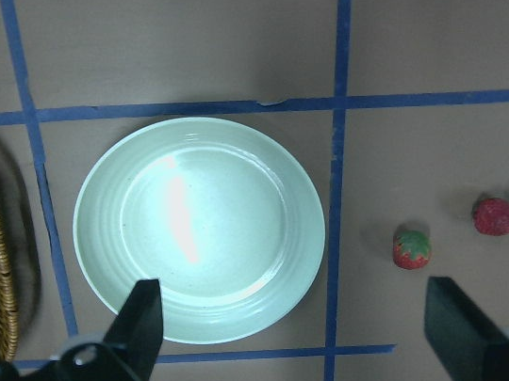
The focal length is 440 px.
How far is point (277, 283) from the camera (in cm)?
37.8
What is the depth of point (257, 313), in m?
0.382
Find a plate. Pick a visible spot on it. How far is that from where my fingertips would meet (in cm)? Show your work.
Where the fingertips would meet: pixel (292, 289), depth ~ 15.9 cm
Plate: pixel (200, 204), depth ~ 35.8 cm
Forward = object depth - fingertip depth = 35.8 - 15.9 = 19.9 cm
Right of the fingertips ~ -6.1 cm
Down from the fingertips ~ -2.1 cm
Distance = sqrt(forward**2 + right**2 + down**2) = sqrt(19.9**2 + (-6.1)**2 + (-2.1)**2) = 20.9 cm
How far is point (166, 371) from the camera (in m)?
0.421
